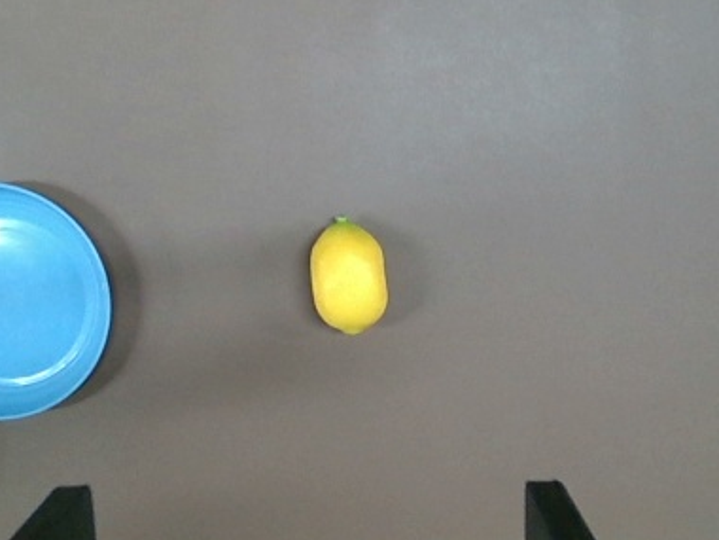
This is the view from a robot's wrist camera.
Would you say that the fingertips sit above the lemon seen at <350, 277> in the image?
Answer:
No.
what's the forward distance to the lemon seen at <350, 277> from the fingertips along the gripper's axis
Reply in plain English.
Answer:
Close to 39.9cm.
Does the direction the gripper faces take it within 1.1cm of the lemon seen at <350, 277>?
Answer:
No.
